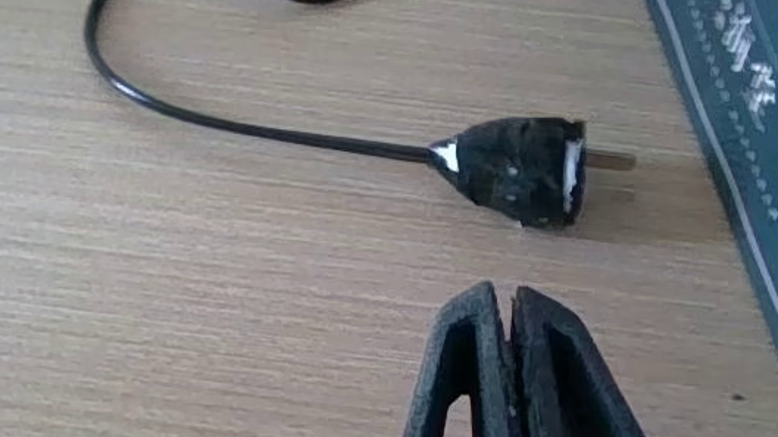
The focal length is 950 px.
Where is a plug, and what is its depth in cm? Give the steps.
Location: (511, 161)
Opposite edges: (439, 172), (584, 172)
Size in pixels = 584 - 439 = 145 px
Physical size ~ 4.7 cm
Distance from the camera = focal length * physical size / size in pixels = 950 * 4.7 / 145 = 30.8 cm
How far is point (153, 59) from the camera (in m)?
0.346
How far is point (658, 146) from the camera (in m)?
0.347
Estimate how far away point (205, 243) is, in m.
0.308
